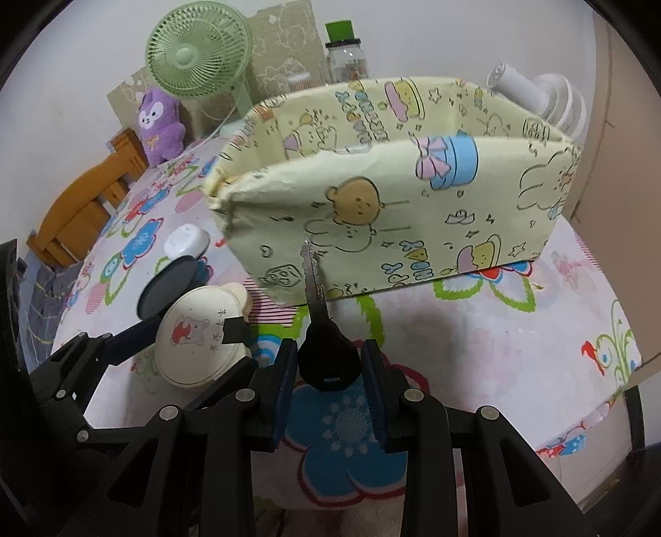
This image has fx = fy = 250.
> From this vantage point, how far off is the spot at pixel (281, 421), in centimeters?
7.4 cm
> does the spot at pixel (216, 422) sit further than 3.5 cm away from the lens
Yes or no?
yes
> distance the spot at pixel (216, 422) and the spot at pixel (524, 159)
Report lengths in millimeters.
151 mm
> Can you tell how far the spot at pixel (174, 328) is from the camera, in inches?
5.8 in
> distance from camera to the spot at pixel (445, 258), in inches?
5.0 in
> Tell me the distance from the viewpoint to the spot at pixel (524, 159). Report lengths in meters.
0.076 m
